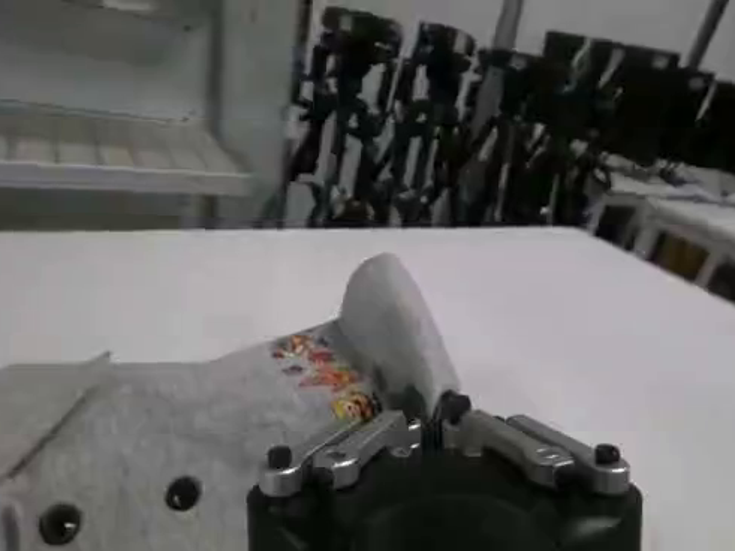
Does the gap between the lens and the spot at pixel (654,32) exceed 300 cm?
nope
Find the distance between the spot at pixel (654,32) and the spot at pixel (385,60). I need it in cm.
roughly 183.8 cm
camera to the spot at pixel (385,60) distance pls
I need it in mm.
1000 mm from the camera.
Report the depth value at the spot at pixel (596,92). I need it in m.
I'd say 1.442 m.
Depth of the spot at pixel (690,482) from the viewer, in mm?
Its depth is about 314 mm.
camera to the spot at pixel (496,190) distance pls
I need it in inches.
About 55.1 in.
